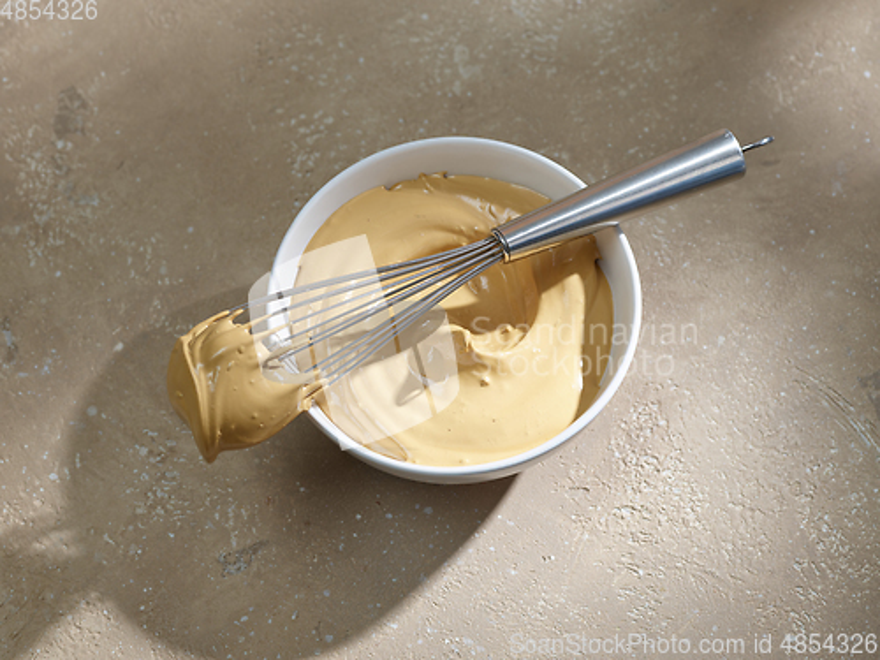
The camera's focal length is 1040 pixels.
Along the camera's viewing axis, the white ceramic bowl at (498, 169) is 43.8 centimeters out.
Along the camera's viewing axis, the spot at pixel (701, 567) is 45.8 centimeters out.
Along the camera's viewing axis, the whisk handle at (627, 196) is 40.2 centimeters out.
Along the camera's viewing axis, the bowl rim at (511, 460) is 39.2 centimeters out.
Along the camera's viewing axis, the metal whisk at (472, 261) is 40.7 centimeters out.
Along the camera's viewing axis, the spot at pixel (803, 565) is 45.9 centimeters out.
